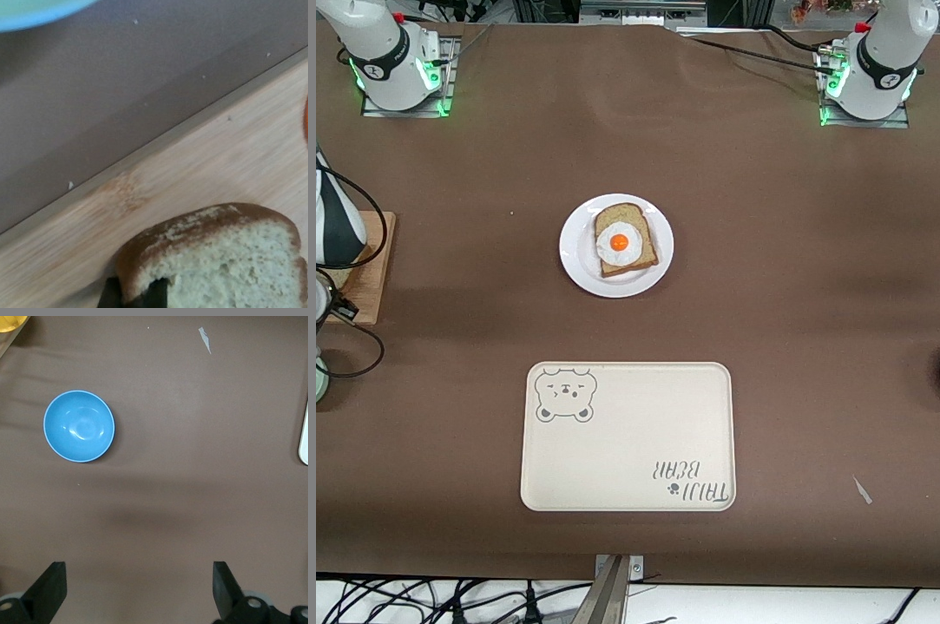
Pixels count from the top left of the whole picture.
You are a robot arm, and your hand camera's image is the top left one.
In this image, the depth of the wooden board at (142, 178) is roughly 154 millimeters.
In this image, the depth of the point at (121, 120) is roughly 159 millimeters.
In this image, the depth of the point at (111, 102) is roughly 155 millimeters.
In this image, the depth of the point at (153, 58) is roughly 158 millimeters.
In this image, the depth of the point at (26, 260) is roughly 143 millimeters.
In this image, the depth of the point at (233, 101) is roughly 168 millimeters.
